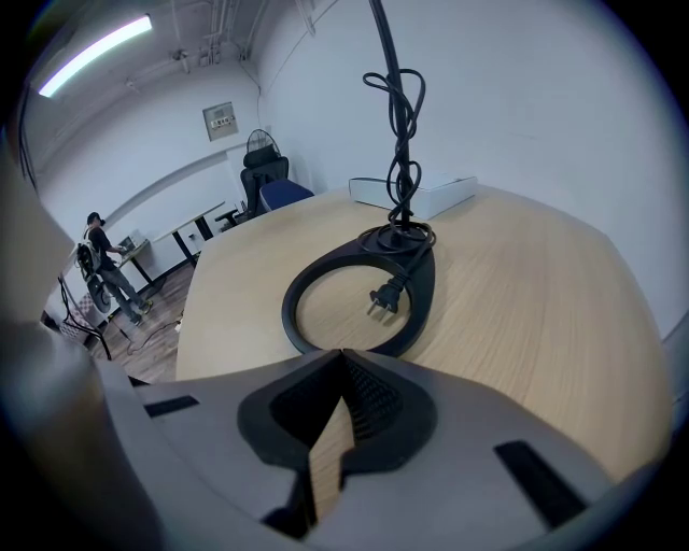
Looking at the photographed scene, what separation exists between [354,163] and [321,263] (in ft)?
3.94

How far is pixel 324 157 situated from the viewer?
131.8 centimetres

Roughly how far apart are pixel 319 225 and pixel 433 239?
9.38 inches

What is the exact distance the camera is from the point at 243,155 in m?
1.97

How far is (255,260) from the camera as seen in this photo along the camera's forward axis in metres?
0.27

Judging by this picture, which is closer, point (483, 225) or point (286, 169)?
point (483, 225)

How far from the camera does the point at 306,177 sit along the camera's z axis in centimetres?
174.7

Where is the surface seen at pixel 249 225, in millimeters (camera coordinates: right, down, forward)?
(-301, -138, 450)

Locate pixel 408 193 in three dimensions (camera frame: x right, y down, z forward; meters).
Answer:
(0.068, -0.085, 0.163)

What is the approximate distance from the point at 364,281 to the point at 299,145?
6.543ft

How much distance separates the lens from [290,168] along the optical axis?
6.470 feet

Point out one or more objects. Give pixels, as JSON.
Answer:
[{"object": "wall plaque", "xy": [219, 121]}]

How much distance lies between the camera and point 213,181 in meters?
1.88

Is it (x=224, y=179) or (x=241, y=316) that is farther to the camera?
(x=224, y=179)

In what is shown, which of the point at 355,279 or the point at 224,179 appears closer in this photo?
the point at 355,279

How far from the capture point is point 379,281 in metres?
0.18

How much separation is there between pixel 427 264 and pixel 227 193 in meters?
2.98

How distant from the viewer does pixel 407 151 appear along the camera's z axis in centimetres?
14.6
